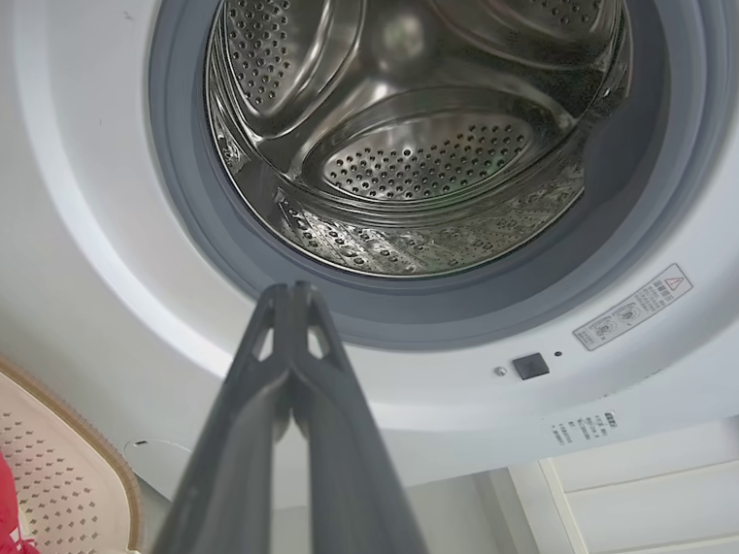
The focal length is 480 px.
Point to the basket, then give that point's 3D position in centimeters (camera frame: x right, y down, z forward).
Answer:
(61, 438), at (-26.4, 14.0, 38.2)

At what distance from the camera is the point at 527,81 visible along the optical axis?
64.2cm

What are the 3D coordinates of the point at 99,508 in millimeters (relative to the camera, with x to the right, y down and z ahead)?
(-242, 211, 404)

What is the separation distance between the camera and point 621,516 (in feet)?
5.70

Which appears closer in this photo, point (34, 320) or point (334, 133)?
point (34, 320)

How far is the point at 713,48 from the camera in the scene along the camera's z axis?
265 millimetres

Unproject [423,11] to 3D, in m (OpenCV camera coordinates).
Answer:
(0.065, -0.322, 0.587)

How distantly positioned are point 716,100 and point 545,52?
0.38 metres

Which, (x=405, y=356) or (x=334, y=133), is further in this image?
(x=334, y=133)

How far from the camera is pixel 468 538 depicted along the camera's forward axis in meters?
1.43

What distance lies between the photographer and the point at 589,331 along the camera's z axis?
38.2 centimetres

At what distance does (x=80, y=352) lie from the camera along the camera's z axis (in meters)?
0.42

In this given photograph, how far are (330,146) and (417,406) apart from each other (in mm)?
412

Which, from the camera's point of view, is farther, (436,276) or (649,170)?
(436,276)

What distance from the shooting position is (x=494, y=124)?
68.5 centimetres

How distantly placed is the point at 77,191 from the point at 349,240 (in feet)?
1.38

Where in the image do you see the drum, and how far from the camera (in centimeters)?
(419, 98), 65.5 centimeters

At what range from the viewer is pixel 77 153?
318 mm

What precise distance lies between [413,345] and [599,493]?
167.5 cm
